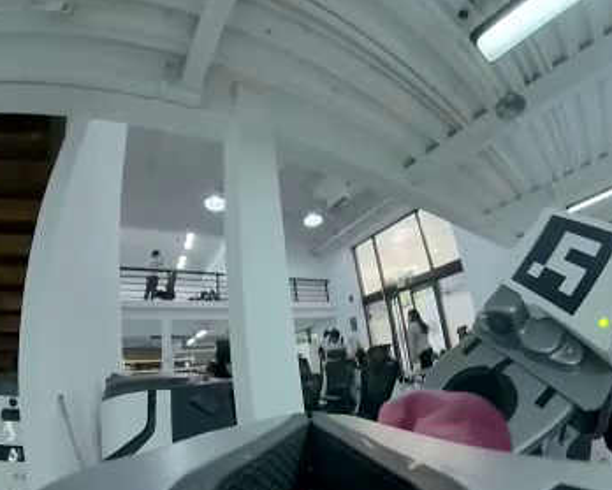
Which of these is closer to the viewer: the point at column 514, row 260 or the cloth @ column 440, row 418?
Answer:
cloth @ column 440, row 418
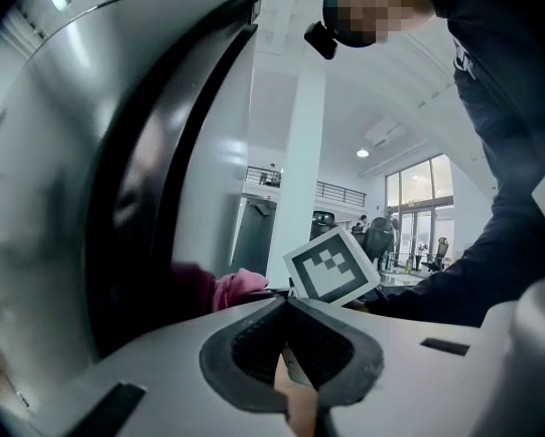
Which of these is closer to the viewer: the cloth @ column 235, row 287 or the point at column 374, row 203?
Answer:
cloth @ column 235, row 287
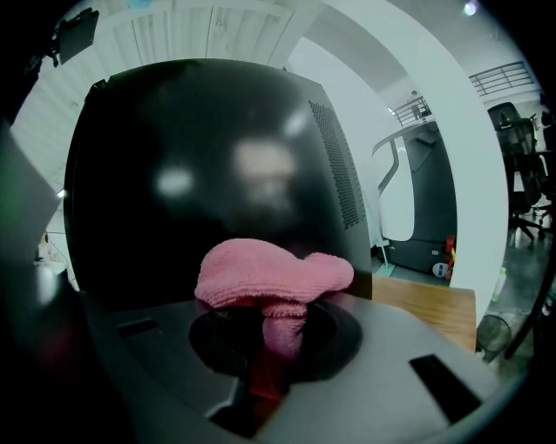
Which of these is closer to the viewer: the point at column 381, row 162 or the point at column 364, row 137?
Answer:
point at column 381, row 162
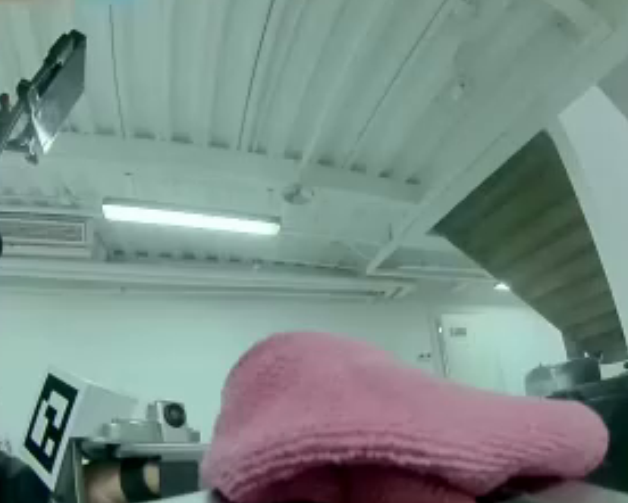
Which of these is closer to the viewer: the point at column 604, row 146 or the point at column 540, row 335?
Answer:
point at column 604, row 146
